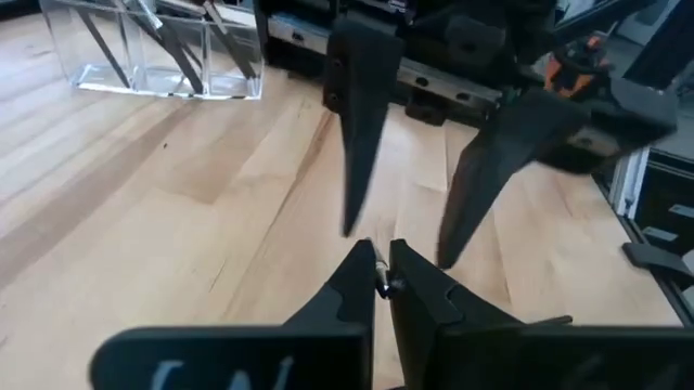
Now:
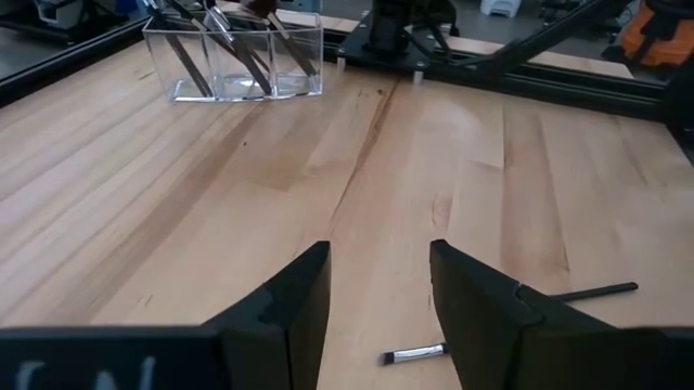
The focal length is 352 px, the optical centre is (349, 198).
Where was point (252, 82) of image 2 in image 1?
[180, 79]
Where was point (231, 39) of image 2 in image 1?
[158, 25]
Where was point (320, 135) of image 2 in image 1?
[256, 144]
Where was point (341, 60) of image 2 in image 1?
[284, 66]
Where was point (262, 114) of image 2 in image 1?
[190, 114]
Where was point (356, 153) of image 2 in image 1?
[295, 166]
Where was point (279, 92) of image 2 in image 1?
[211, 92]
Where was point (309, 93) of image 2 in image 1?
[246, 97]
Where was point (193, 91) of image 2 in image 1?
[106, 79]
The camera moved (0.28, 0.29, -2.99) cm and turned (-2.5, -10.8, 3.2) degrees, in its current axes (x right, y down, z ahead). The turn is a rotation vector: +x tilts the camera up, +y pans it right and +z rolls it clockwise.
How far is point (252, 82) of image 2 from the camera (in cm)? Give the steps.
Same point in image 1: (180, 79)
Lens distortion: small
With the camera's turn undone = (180, 79) rotated by (2.5, 10.8, -3.2) degrees = (248, 78)
Parallax in x = 248 - 252 = -4 px, too small to triangulate
Depth by eye: about 40.6 cm
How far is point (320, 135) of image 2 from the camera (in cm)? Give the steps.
Same point in image 1: (256, 144)
Lens distortion: small
With the camera's turn undone = (256, 144) rotated by (2.5, 10.8, -3.2) degrees = (321, 133)
Parallax in y = 133 - 135 = -2 px, too small to triangulate
Depth by eye: about 37.2 cm
